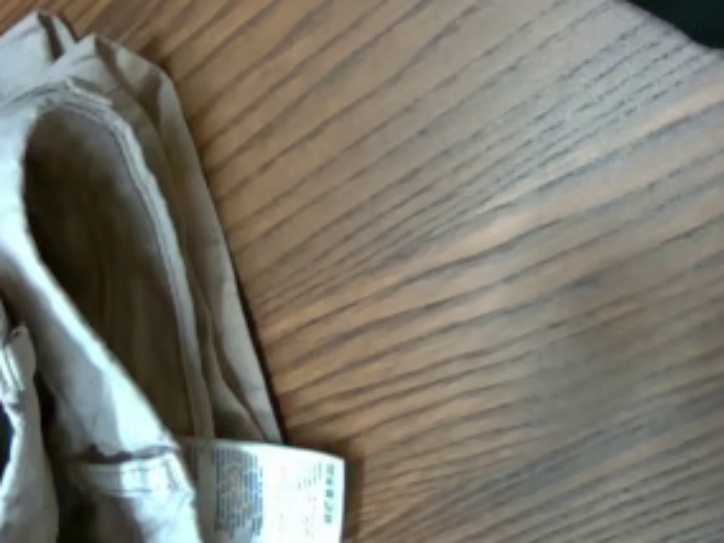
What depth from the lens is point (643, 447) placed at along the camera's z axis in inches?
9.15

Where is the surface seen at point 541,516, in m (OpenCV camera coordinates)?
(0.055, 0.074, 0.247)

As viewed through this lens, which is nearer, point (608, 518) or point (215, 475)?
point (608, 518)

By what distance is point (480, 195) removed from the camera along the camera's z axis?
241 mm

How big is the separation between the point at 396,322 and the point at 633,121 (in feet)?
0.296

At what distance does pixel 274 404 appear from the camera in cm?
27.9

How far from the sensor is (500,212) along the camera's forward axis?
239 mm

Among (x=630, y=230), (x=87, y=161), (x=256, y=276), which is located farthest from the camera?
(x=256, y=276)

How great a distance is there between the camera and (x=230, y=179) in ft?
0.896

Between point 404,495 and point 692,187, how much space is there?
12.8 centimetres

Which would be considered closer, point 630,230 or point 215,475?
point 630,230

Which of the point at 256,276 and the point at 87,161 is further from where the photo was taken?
the point at 256,276

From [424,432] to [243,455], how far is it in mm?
58

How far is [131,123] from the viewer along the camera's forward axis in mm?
254

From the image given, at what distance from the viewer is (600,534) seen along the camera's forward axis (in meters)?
0.241

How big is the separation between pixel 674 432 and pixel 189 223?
0.539 feet

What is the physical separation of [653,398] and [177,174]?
165mm

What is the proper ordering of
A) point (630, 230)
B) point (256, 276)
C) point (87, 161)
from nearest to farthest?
point (630, 230) → point (87, 161) → point (256, 276)

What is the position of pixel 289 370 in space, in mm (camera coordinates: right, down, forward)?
(-24, 33, 274)

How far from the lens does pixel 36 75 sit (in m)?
0.285

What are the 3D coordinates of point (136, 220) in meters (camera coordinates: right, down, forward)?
(-0.070, -0.016, 0.257)

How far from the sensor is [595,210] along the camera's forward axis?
0.751 ft

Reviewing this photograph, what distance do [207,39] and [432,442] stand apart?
0.147 meters
